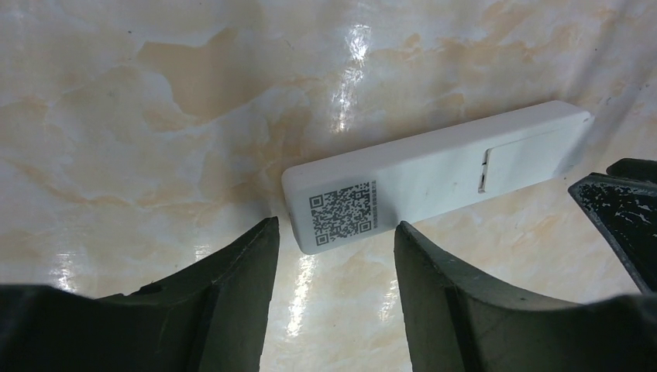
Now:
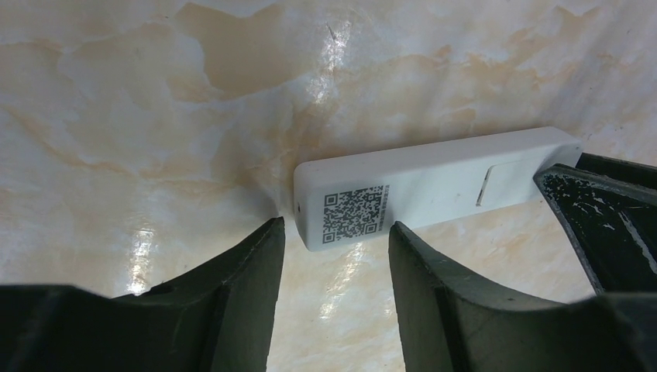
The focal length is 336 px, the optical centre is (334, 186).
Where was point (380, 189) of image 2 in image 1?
[366, 186]
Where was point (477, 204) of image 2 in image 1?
[481, 191]
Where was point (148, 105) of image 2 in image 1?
[130, 140]
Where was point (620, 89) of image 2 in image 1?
[634, 44]
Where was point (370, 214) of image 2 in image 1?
[361, 212]
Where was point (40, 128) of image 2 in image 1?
[43, 174]
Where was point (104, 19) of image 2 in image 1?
[76, 71]
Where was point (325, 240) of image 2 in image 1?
[318, 242]
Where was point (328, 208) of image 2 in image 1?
[315, 210]
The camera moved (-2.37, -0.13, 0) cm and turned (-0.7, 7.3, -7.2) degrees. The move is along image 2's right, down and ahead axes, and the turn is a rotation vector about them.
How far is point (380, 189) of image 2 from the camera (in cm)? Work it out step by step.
In image 1: (366, 186)
Lens distortion: small
Without the rotation = (366, 186) rotated by (0.7, -7.3, 7.2) degrees = (323, 183)
Parallax in x = 323 − 380 = -57 px
Pixels from centre = 323 − 334 = -11 px
Depth = (focal length × move right − pixels from centre × move ahead) ÷ parallax = (336 × (-2.37) − (-11) × 0) ÷ (-57) = (-796.32 − 0) ÷ (-57) = -796.32 ÷ (-57) = 14.0 cm
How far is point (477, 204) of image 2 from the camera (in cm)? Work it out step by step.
In image 1: (481, 191)
Lens distortion: small
Without the rotation = (481, 191) rotated by (0.7, -7.3, 7.2) degrees = (431, 202)
Parallax in x = 431 − 477 = -46 px
Pixels from centre = 431 − 334 = 97 px
Depth = (focal length × move right − pixels from centre × move ahead) ÷ parallax = (336 × (-2.37) − 97 × 0) ÷ (-46) = (-796.32 − 0) ÷ (-46) = -796.32 ÷ (-46) = 17.3 cm
